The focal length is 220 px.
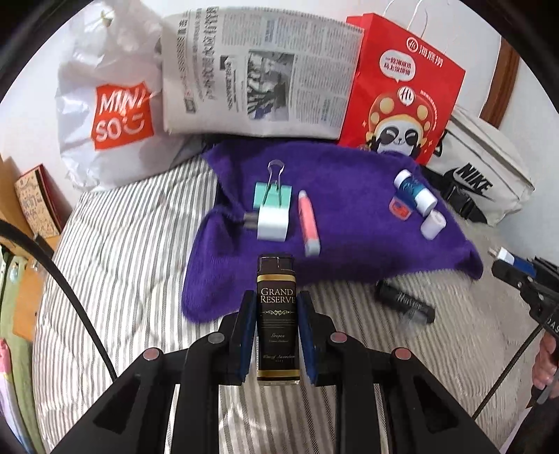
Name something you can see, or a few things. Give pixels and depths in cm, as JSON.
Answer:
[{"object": "dark Grand Reserve bottle", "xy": [278, 314], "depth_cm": 11.0}, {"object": "red panda bag", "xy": [402, 91], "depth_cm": 23.5}, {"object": "newspaper", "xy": [259, 77], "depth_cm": 21.4}, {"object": "purple towel", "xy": [349, 217], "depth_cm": 25.1}]

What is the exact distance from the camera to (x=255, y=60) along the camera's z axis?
0.198 metres

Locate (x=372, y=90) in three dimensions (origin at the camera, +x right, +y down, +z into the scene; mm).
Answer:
(148, -231, 239)

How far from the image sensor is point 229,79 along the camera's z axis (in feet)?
0.663

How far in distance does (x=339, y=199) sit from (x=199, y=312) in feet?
0.706

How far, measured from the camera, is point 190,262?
172 mm

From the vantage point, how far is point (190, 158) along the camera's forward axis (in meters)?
0.302

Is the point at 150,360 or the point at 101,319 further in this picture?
the point at 101,319

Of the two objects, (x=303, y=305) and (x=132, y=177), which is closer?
(x=303, y=305)

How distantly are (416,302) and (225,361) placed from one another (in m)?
0.194

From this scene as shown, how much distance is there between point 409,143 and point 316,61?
0.752 feet

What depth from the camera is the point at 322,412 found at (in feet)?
0.408

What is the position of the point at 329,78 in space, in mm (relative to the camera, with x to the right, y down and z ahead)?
(75, -229, 228)

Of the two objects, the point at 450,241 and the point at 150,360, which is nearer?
the point at 150,360

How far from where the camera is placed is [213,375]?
60 millimetres

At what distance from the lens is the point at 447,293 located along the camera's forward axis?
0.199 m

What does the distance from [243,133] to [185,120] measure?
83 mm

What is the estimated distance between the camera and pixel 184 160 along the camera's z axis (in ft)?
0.961
